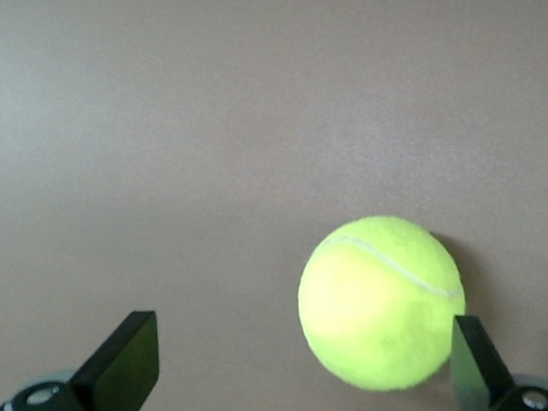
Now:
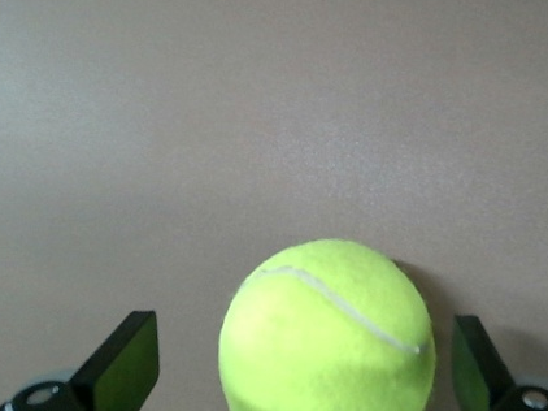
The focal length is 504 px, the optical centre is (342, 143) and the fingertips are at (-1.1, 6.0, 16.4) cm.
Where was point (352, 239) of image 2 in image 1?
[395, 216]
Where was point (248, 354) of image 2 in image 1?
[320, 301]
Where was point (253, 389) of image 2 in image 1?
[326, 327]
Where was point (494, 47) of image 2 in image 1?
[505, 54]
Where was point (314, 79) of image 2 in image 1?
[358, 89]
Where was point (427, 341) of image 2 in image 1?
[456, 288]
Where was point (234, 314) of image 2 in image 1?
[308, 274]
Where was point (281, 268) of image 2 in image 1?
[340, 238]
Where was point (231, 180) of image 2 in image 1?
[294, 176]
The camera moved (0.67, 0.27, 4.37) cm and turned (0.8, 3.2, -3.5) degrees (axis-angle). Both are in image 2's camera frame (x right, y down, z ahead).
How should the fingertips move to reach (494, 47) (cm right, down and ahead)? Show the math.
Match in image 1: (505, 54)
Lens distortion: small
Without the rotation = (505, 54) rotated by (-0.8, -3.2, 3.5) degrees = (479, 72)
Disparity in y = 72 - 47 = 25 px
Pixels from centre = 72 - 143 = -71 px
Depth = (focal length * move down - pixels from centre * move ahead) / disparity = (504 * 0.27 - (-71) * 4.37) / 25 = (136.08 - (-310.27)) / 25 = 446.35 / 25 = 17.9 cm
Right of the camera = (x - centre x) * depth / focal length = (494 - 342) * 17.9 / 504 = 5.4 cm
Down from the camera = (y - centre y) * depth / focal length = (47 - 143) * 17.9 / 504 = -3.4 cm
Offset = (right, down, depth) - fingertips = (5.4, -3.4, 17.9) - (-1.1, 6.0, 16.4) = (6.5, -9.4, 1.5) cm
Would the fingertips close on that exact spot? no
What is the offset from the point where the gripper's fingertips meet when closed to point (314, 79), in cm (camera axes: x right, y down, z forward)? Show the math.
Match in image 1: (358, 89)
Lens distortion: small
Without the rotation = (358, 89) rotated by (-0.8, -3.2, 3.5) degrees = (333, 96)
Disparity in x = 333 - 314 = 19 px
Pixels from centre = 333 - 342 = -9 px
Depth = (focal length * move right - pixels from centre * move ahead) / disparity = (504 * 0.67 - (-9) * 4.37) / 19 = (337.68 - (-39.33)) / 19 = 377.01 / 19 = 19.8 cm
Right of the camera = (x - centre x) * depth / focal length = (314 - 342) * 19.8 / 504 = -1.1 cm
Down from the camera = (y - centre y) * depth / focal length = (79 - 143) * 19.8 / 504 = -2.5 cm
Offset = (right, down, depth) - fingertips = (-1.1, -2.5, 19.8) - (-1.1, 6.0, 16.4) = (0.0, -8.5, 3.4) cm
Would the fingertips close on that exact spot? no
